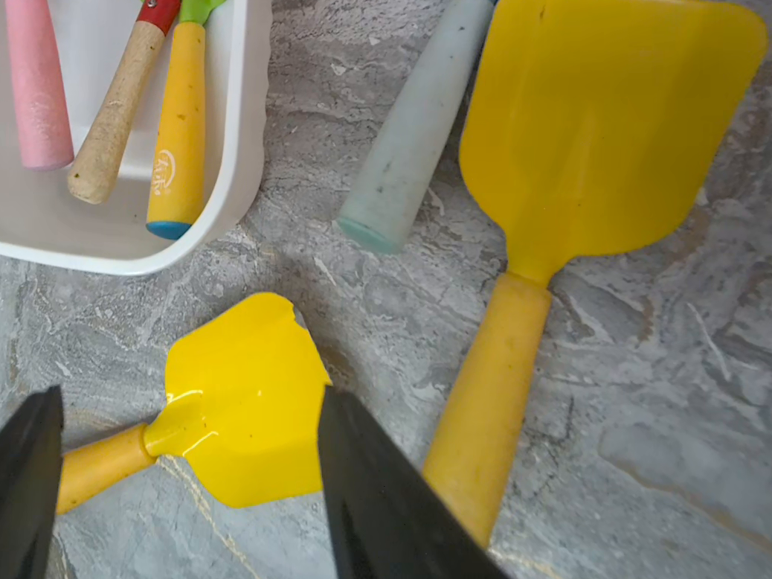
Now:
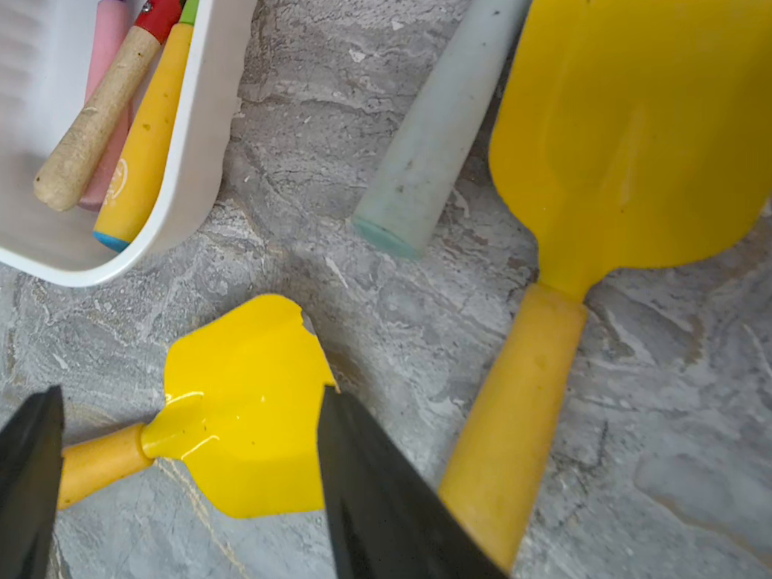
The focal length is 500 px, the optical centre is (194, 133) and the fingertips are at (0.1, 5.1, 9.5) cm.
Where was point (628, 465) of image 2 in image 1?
[593, 436]
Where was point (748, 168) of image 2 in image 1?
[682, 163]
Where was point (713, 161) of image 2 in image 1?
[654, 157]
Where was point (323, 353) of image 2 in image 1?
[315, 346]
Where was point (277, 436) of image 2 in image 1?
[274, 427]
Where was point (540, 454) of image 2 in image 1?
[513, 429]
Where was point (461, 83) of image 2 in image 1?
[432, 92]
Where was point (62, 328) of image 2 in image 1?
[63, 336]
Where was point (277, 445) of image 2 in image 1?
[274, 436]
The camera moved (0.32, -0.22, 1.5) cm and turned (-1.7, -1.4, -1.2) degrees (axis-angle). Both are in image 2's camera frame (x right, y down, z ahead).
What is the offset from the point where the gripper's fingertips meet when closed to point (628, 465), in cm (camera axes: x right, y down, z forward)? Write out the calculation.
Match in image 1: (593, 436)
Lens distortion: small
Corrected for the turn = (593, 436) rotated by (1.7, 1.4, 1.2) degrees = (600, 430)
Shift in y = 430 - 465 = -35 px
Pixels from centre = 430 - 133 = 297 px
Depth = (focal length · move down - pixels from centre · move ahead) / shift = (500 · (-0.22) - 297 · 1.5) / (-35) = (-110 - 445.5) / (-35) = -555.5 / (-35) = 15.9 cm
Right of the camera ≈ 13.9 cm
Down from the camera ≈ 9.9 cm
From the fingertips = (right, down, depth) - fingertips = (13.9, 9.9, 15.9) - (0.1, 5.1, 9.5) = (13.8, 4.8, 6.4) cm
Would the fingertips close on that exact spot? no
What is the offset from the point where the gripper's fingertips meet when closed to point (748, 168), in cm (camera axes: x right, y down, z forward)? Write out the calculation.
Match in image 1: (682, 163)
Lens distortion: small
Corrected for the turn = (682, 163) rotated by (1.7, 1.4, 1.2) degrees = (705, 159)
Shift in x = 705 - 748 = -43 px
Pixels from centre = 705 - 194 = 511 px
Depth = (focal length · move right - pixels from centre · move ahead) / shift = (500 · 0.32 - 511 · 1.5) / (-43) = (160 - 766.5) / (-43) = -606.5 / (-43) = 14.1 cm
Right of the camera = (x - centre x) · depth / focal length = (748 - 194) · 14.1 / 500 = 15.6 cm
Down from the camera = (y - centre y) · depth / focal length = (168 - 133) · 14.1 / 500 = 1.0 cm
From the fingertips = (right, down, depth) - fingertips = (15.6, 1.0, 14.1) - (0.1, 5.1, 9.5) = (15.5, -4.1, 4.6) cm
Would the fingertips close on that exact spot? no
